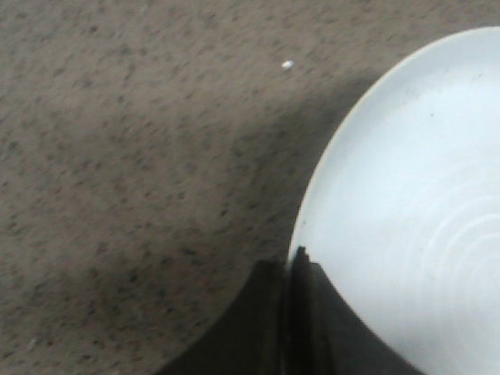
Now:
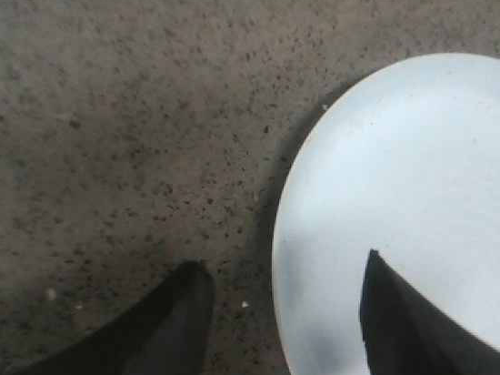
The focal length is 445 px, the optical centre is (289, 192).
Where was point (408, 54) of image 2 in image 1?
out of view
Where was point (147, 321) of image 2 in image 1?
on the gripper
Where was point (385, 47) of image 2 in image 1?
out of view
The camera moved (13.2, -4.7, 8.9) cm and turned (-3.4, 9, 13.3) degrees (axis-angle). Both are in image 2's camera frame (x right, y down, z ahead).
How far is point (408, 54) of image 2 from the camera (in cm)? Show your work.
Match in image 1: out of view, so can't triangulate
Depth ≈ 21.3 cm
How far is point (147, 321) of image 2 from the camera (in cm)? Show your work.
Match in image 1: it moves with the camera, so can't triangulate
Depth ≈ 8.7 cm
